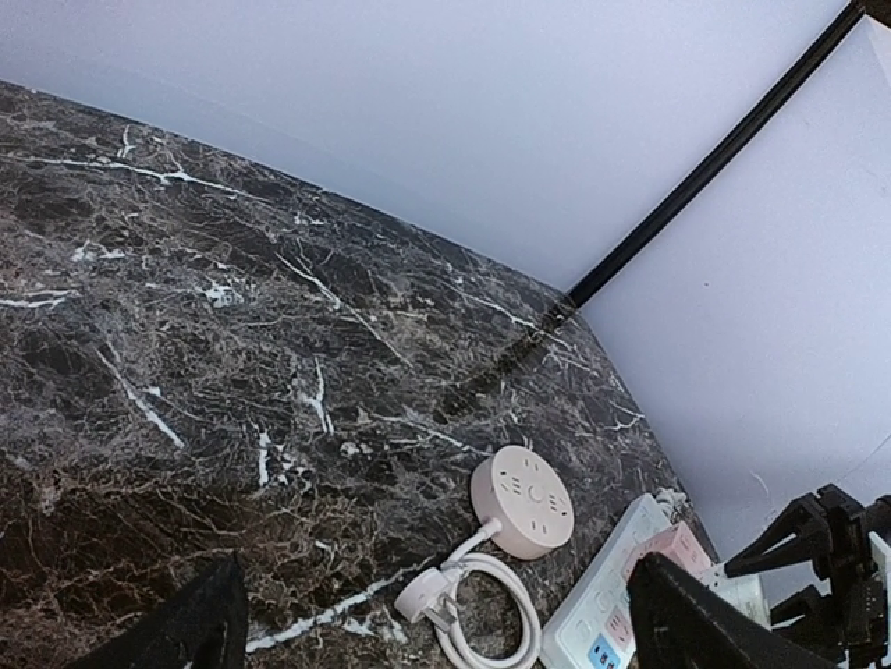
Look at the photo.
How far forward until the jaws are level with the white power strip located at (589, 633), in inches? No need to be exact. Around 5 inches to go.
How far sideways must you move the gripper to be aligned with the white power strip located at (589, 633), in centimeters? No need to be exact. About 12 centimeters to the right.
